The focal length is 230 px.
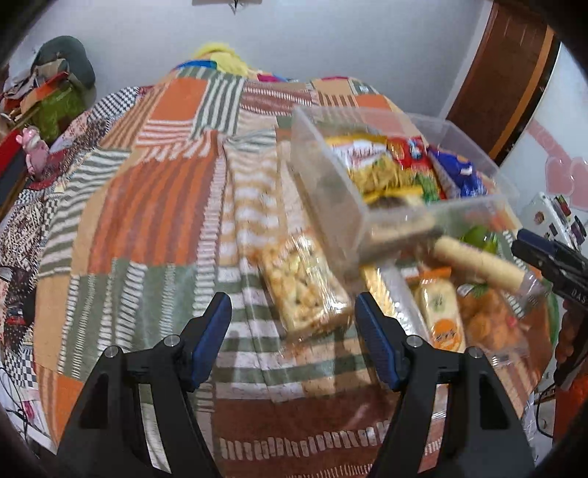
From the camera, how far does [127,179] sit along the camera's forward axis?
251 mm

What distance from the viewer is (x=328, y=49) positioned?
112.1 cm

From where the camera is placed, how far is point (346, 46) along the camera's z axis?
3.650 feet

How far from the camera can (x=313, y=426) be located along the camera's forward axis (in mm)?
115

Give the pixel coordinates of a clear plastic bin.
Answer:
[323, 176]

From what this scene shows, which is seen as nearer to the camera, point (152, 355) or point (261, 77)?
point (152, 355)

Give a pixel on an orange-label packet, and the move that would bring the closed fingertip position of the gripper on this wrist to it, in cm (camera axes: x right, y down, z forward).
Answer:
(441, 313), offset (11.0, 2.2, 0.7)

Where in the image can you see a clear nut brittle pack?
(304, 287)

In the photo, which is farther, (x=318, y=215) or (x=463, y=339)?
(x=318, y=215)

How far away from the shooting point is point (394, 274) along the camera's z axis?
14.3 cm

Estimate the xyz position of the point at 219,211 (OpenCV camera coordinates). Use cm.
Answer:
(-7.8, -2.7, 22.5)

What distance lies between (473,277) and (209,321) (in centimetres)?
19.2

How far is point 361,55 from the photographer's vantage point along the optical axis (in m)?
1.181

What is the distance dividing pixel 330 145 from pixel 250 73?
2.173 ft

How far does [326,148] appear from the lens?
15.9cm

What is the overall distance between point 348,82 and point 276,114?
1.126 ft

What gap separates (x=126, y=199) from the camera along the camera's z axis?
0.754 feet

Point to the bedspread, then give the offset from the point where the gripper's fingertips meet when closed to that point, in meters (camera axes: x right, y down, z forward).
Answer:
(154, 205), offset (-0.155, -0.071, 0.084)

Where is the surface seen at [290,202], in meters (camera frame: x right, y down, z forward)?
(-0.004, -0.036, 0.227)

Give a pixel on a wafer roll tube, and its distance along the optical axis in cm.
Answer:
(481, 265), 13.4 cm

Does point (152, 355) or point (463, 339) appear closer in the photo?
point (152, 355)

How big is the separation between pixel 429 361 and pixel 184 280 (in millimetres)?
187
